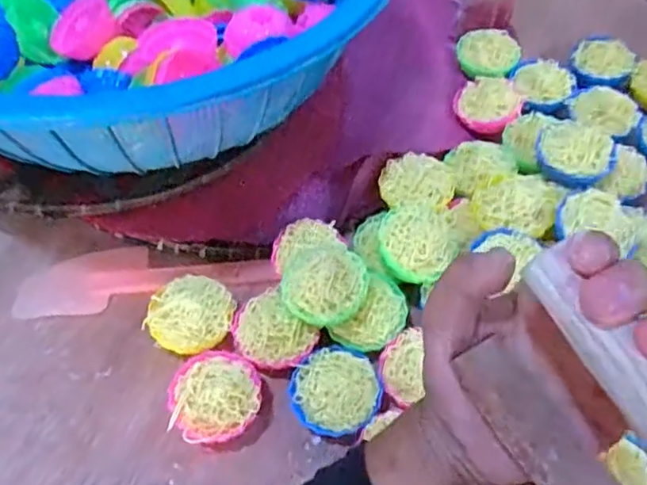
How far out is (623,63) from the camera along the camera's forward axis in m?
0.553

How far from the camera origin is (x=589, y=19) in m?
0.626

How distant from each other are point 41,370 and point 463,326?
0.324 m

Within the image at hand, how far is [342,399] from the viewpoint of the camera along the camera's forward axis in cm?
40.0

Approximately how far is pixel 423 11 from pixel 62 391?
1.634 ft

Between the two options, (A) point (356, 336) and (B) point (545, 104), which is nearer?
(A) point (356, 336)

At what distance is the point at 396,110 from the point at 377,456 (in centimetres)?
33.7

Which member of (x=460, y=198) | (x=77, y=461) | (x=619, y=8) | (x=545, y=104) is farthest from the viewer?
(x=619, y=8)

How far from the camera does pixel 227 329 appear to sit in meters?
0.429

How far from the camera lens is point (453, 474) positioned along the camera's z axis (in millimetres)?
277

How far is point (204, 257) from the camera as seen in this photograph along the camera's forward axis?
1.570ft

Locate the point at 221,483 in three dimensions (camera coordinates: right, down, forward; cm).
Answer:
(-6.8, 16.1, 39.8)

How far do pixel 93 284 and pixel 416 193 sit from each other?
0.267 metres

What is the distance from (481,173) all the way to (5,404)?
40.0 centimetres

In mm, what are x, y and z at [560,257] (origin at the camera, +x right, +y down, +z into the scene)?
(85, 5, 213)

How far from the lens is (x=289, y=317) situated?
0.420m

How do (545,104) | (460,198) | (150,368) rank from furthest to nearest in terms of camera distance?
(545,104)
(460,198)
(150,368)

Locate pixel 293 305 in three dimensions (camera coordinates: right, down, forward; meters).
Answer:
(-0.020, 0.043, 0.411)

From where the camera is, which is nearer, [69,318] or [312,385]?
[312,385]

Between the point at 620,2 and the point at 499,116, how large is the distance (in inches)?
9.37

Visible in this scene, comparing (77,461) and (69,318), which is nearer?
(77,461)

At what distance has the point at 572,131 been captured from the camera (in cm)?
47.3

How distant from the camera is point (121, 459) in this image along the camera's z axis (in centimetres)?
40.1
